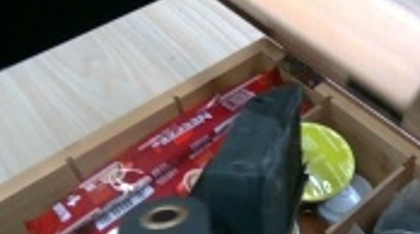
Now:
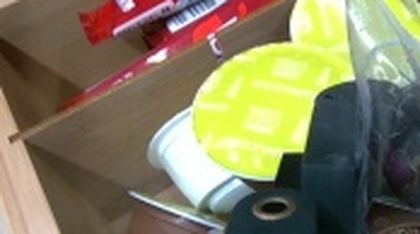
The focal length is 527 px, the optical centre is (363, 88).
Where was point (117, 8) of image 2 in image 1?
[56, 218]
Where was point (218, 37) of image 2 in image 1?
out of view
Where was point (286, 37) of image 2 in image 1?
hidden
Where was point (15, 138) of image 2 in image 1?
out of view
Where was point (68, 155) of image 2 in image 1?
out of view
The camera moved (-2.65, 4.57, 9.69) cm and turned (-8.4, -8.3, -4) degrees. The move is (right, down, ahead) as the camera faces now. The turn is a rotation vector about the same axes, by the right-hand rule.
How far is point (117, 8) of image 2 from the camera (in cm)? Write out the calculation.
Same point in image 1: (56, 218)
Lens distortion: small
Corrected for the turn = (56, 218) rotated by (8.4, 8.3, 4) degrees = (151, 115)
Shift in y = 115 - 8 = 107 px
Pixels from centre = 115 - 88 = 27 px
Depth = (focal length * move down - pixels from centre * move ahead) / shift = (527 * 4.57 - 27 * 9.69) / 107 = (2408.39 - 261.63) / 107 = 2146.76 / 107 = 20.1 cm
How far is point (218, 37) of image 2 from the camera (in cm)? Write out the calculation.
Same point in image 1: out of view, so can't triangulate
Depth ~ 18.9 cm
